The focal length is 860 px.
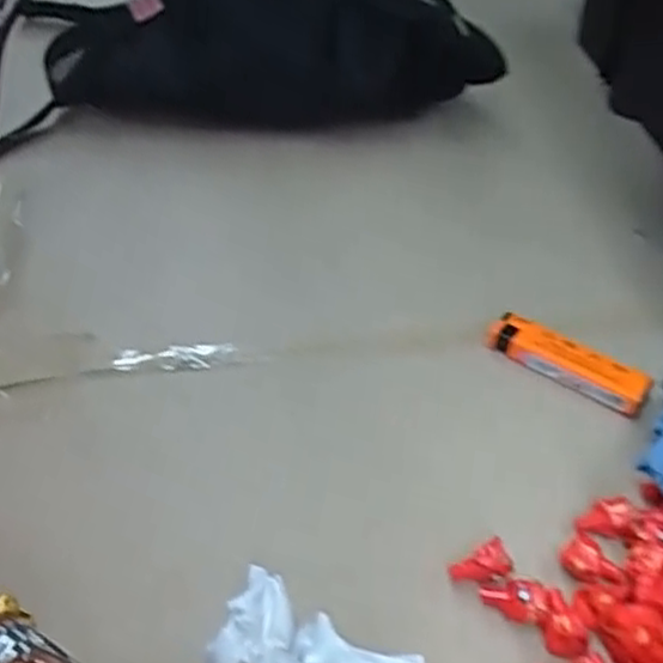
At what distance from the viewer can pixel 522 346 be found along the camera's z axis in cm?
43.3

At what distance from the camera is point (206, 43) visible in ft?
1.842

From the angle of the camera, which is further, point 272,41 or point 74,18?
point 74,18

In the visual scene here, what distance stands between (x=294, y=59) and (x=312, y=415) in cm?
25.1

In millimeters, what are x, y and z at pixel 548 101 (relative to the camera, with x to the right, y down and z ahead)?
(147, -155, 588)

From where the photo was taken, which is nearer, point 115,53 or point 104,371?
point 104,371

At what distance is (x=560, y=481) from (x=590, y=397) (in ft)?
0.151

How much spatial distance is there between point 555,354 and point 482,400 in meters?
0.043

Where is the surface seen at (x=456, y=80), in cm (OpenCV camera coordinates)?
(8.0, -16.0, 55.4)

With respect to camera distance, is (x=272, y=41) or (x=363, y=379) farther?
(x=272, y=41)

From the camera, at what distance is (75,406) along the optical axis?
0.420 m

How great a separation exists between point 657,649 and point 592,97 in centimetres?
37.7

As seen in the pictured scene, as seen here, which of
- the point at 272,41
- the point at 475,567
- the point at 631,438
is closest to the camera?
the point at 475,567

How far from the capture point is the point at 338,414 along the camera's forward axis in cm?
42.6

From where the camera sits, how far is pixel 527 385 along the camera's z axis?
43.0 cm

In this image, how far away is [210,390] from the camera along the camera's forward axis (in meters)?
0.424

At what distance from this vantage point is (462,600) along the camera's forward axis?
1.138 feet

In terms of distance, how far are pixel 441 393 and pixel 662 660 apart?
0.172m

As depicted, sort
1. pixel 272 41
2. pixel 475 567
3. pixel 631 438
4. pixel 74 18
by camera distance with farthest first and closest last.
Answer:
pixel 74 18
pixel 272 41
pixel 631 438
pixel 475 567

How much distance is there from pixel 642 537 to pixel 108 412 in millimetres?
254

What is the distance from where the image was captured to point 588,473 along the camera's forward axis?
42.3 cm

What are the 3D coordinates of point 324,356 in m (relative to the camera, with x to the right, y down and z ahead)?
(-0.004, 0.013, 0.454)

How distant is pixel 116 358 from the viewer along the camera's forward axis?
1.437ft
